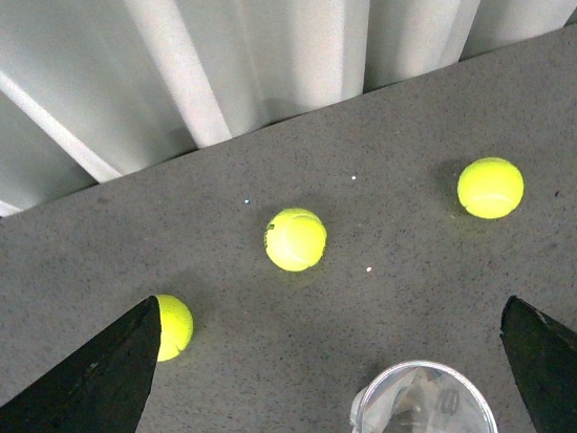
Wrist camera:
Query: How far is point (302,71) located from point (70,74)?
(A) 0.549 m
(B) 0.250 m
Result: (B) 0.250 m
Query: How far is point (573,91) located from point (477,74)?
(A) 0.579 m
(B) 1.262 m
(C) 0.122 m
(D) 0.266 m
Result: (C) 0.122 m
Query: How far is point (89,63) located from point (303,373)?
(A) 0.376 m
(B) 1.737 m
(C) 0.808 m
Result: (A) 0.376 m
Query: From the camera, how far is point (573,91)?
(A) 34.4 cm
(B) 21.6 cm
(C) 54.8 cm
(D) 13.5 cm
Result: (C) 54.8 cm
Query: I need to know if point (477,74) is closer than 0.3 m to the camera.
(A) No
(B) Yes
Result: (A) No
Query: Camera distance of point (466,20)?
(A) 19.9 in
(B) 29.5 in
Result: (A) 19.9 in
